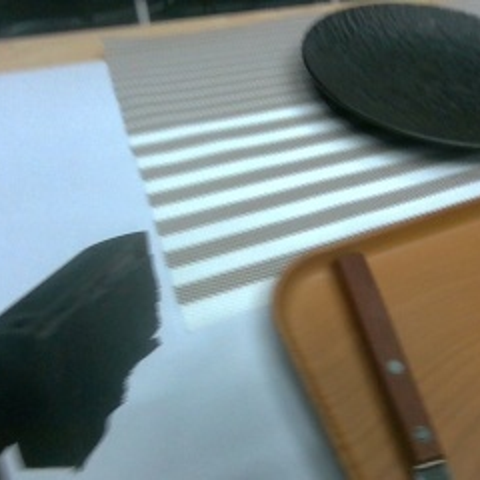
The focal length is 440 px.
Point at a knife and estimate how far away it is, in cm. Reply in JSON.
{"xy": [361, 299], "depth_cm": 20.1}
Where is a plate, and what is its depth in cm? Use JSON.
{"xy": [427, 69], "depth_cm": 35.0}
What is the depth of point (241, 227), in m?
0.24
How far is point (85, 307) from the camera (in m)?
0.07
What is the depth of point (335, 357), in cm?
18.9
